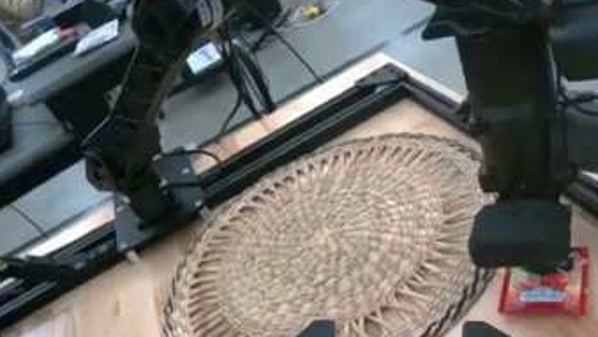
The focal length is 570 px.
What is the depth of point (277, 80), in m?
3.219
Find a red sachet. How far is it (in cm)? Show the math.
Pixel: (551, 293)
Edge pixels: (503, 281), (588, 281)
Span in the image = 588 - 503 = 85 px
True span ~ 6.3 cm
Distance = focal length * true span / span in the image = 570 * 6.3 / 85 = 42.2 cm
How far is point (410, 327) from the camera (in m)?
0.470
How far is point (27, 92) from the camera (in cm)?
102.7
